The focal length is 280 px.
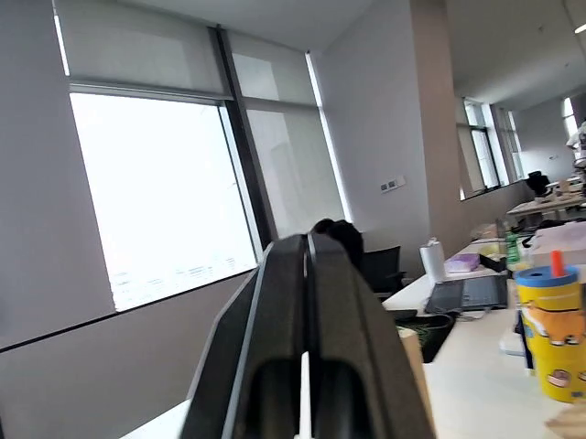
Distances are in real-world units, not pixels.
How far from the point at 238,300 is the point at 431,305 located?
37.32 inches

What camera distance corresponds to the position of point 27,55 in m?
1.353

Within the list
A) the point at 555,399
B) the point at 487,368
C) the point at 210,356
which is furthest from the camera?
the point at 487,368

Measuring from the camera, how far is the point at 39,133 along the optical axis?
1.361 meters

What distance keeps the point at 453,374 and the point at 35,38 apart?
87.88 inches

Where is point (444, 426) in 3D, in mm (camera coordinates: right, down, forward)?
(228, 303, 432)

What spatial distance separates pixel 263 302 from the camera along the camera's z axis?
0.211 feet

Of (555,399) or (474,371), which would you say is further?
(474,371)

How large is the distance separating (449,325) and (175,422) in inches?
28.57

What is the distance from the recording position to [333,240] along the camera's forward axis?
0.283 feet

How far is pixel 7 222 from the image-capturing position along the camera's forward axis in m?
1.258

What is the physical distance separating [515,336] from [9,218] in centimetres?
193.4

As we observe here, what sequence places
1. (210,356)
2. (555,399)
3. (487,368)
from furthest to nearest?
(487,368), (555,399), (210,356)

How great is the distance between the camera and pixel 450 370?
0.560 m

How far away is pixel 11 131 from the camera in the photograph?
4.254 ft

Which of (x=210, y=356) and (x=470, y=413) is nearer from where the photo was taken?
(x=210, y=356)

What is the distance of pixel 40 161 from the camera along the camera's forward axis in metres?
1.355

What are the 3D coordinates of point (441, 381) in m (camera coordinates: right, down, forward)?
(0.276, 0.287, 0.534)

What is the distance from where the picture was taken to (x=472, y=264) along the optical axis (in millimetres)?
1092

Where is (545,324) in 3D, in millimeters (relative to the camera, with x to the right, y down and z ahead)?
(377, 140, 421)

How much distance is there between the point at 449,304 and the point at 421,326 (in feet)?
0.448

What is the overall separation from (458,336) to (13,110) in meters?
2.046
